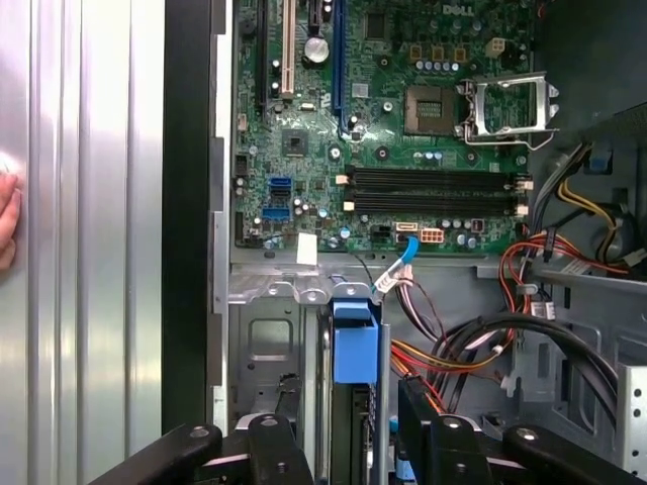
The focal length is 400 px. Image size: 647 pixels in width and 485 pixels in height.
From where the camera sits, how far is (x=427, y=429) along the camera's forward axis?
107 mm

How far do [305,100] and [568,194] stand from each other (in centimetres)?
21.7

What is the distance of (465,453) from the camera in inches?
3.57

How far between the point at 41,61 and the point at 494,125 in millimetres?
376

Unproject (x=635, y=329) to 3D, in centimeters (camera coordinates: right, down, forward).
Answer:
(17.7, 4.7, 22.5)

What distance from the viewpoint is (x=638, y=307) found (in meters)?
0.223

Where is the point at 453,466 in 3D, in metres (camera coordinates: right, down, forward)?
(0.028, 0.048, 0.086)

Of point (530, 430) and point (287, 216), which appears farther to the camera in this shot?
point (287, 216)

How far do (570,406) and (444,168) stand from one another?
231 millimetres

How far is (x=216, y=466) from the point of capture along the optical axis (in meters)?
0.095

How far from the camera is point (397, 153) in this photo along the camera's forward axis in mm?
327

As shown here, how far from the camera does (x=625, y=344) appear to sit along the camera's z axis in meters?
0.231

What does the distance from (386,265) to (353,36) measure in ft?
0.619

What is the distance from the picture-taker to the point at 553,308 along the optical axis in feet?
0.973

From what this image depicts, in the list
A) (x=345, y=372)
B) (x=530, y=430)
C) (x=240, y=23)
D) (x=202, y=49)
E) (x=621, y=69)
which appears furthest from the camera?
(x=240, y=23)

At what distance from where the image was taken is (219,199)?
0.172 m

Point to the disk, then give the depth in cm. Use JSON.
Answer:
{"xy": [353, 349], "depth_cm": 18.7}

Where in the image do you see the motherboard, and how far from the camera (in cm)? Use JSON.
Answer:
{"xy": [384, 121], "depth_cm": 32.6}

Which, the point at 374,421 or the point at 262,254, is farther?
the point at 262,254
